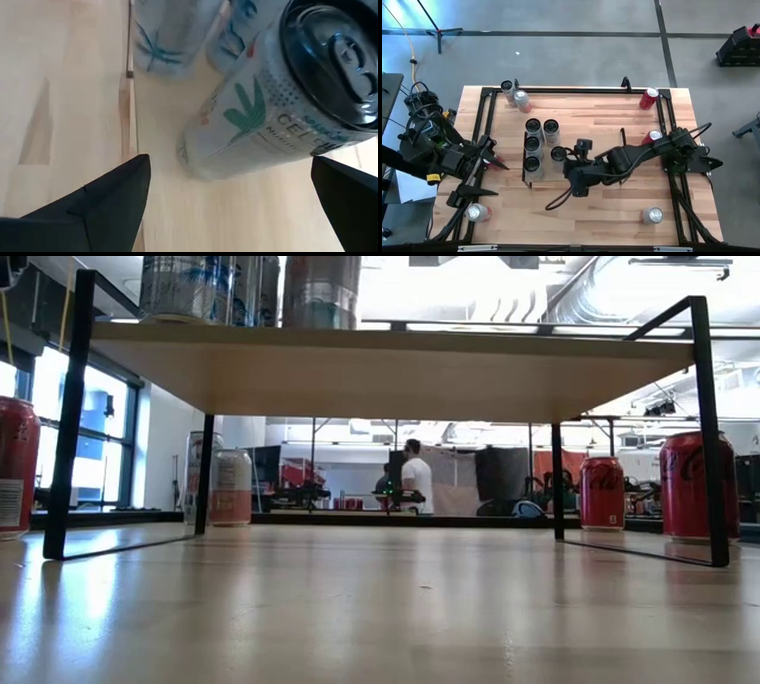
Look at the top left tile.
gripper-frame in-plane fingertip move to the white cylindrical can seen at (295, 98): right by 1.9 centimeters / up by 3.1 centimeters
